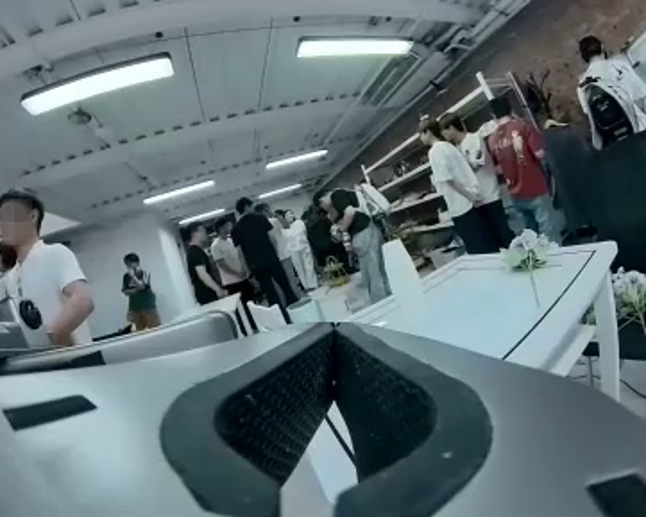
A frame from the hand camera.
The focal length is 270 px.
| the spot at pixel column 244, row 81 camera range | 2.48 meters |
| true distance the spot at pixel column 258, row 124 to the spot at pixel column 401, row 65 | 2.06 meters |
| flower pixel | column 530, row 253 |
